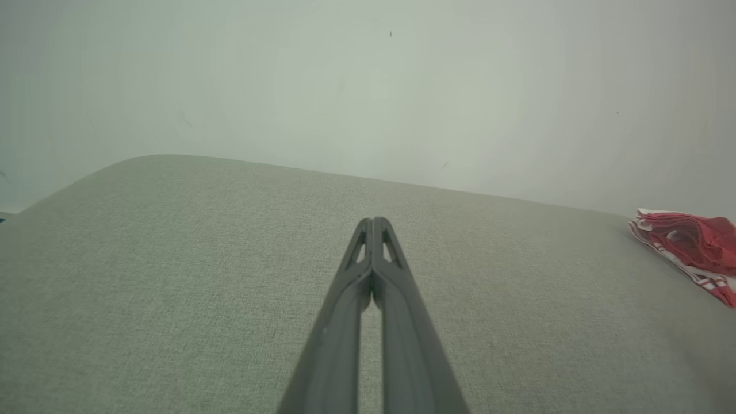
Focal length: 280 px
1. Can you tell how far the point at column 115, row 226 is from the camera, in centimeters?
28.0cm.
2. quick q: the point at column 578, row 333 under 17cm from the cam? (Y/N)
N.
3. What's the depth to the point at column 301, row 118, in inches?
23.7in.
